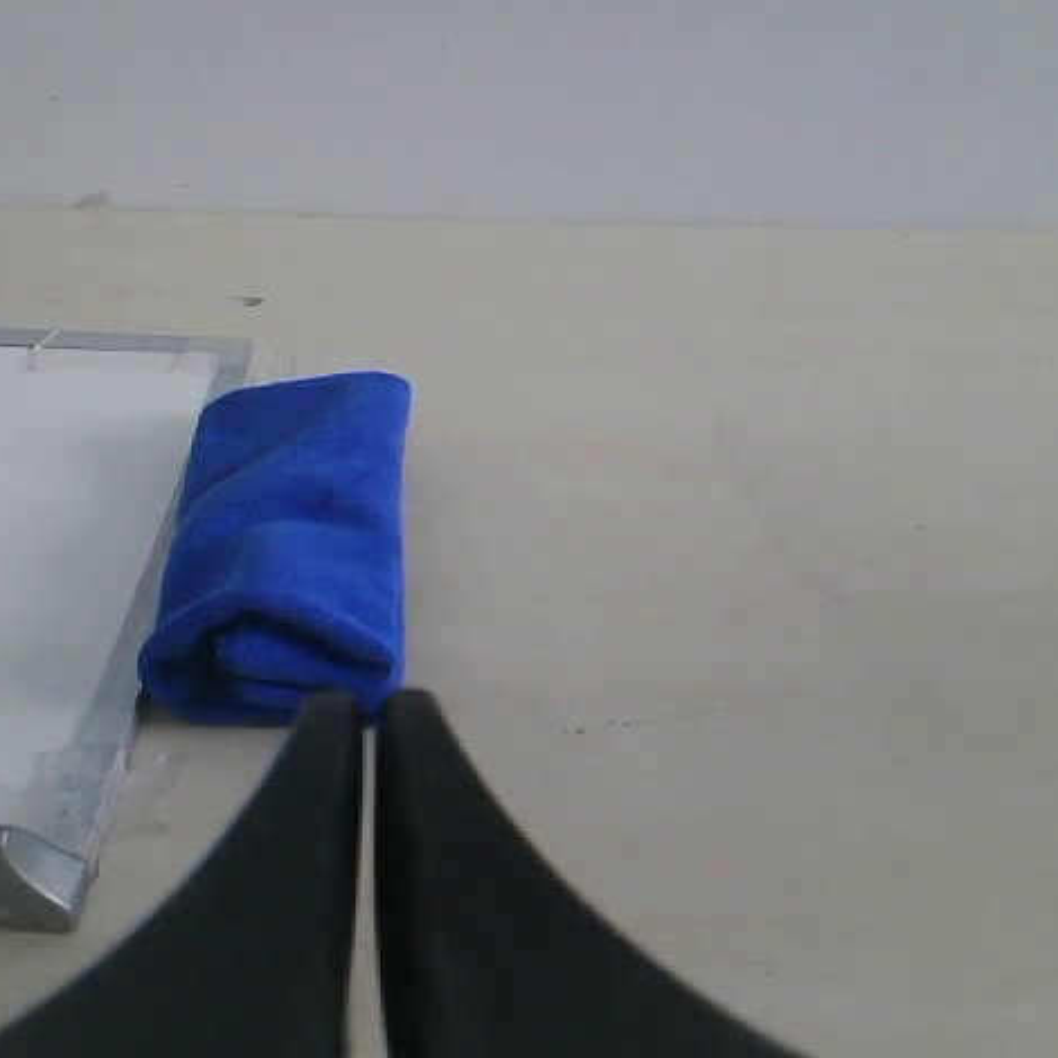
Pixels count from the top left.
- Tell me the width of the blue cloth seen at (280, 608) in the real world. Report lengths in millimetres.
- Maybe 78 millimeters.
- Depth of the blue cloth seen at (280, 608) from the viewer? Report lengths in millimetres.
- Estimated at 331 millimeters.
